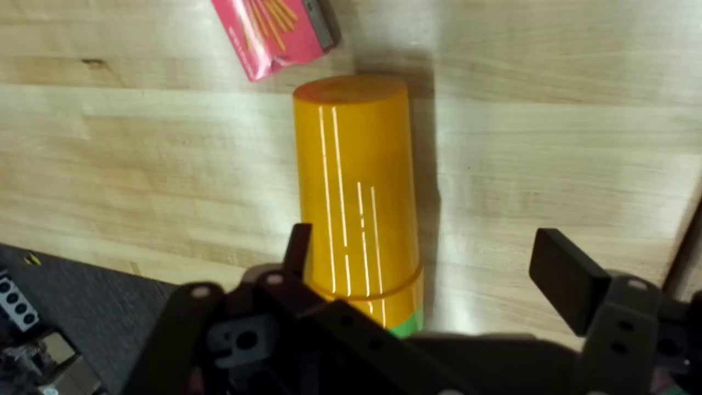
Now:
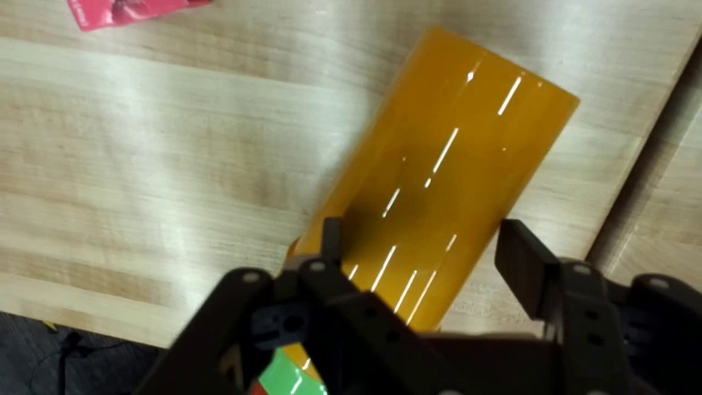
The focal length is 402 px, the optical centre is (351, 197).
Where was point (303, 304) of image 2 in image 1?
on the gripper
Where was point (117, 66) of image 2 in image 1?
[270, 101]
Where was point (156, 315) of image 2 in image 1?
hidden
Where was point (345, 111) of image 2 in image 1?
[446, 115]
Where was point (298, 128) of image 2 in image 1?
hidden
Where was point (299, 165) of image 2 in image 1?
hidden
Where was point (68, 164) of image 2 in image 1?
[237, 176]
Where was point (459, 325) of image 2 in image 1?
hidden
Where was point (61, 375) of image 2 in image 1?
hidden
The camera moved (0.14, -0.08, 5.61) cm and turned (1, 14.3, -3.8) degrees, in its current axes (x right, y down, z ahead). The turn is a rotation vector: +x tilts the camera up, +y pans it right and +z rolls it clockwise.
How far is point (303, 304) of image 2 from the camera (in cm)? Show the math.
Same point in image 1: it moves with the camera, so can't triangulate
Depth by eye ≈ 11.2 cm
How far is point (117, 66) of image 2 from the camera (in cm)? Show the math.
Same point in image 1: (270, 101)
Lens distortion: small
With the camera's turn undone = (270, 101) rotated by (-1, -14.3, 3.8) degrees = (165, 91)
Parallax in x = 165 - 117 = 48 px
Pixels from centre = 165 - 351 = -186 px
Depth = (focal length * move right - pixels from centre * move ahead) / parallax = (402 * 0.14 - (-186) * 5.61) / 48 = (56.28 - (-1043.46)) / 48 = 1099.74 / 48 = 22.9 cm
